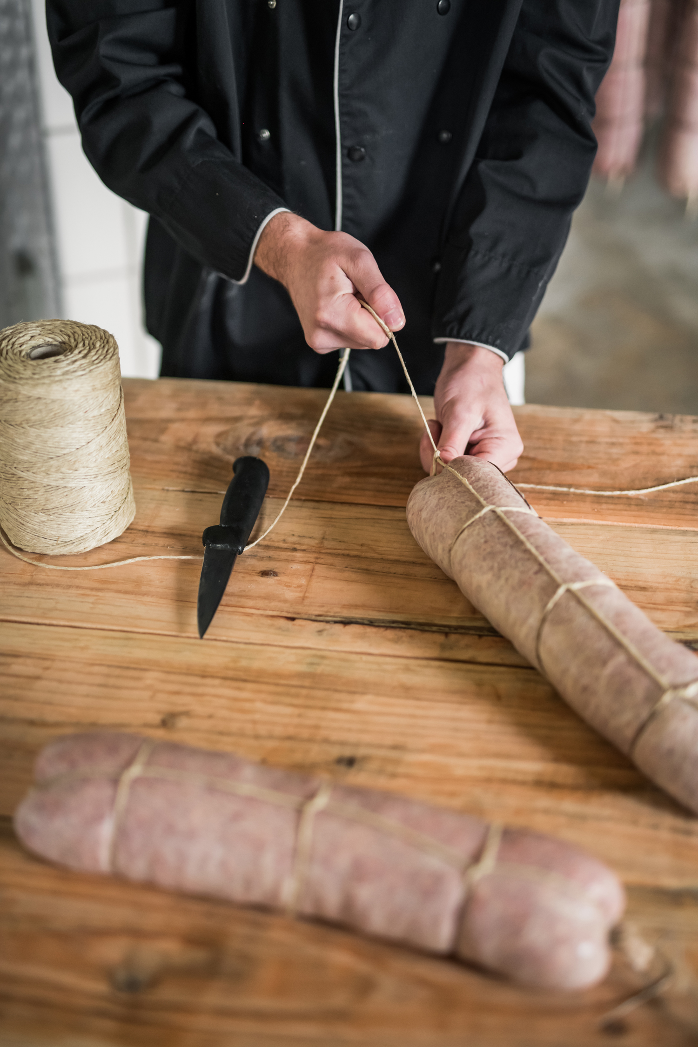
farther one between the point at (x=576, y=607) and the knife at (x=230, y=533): knife at (x=230, y=533)
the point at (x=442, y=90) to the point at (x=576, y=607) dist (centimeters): 52.2
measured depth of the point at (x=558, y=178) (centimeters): 98.4
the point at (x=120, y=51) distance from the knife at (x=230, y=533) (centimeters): 43.5
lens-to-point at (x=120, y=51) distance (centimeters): 93.6
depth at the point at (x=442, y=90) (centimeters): 98.7
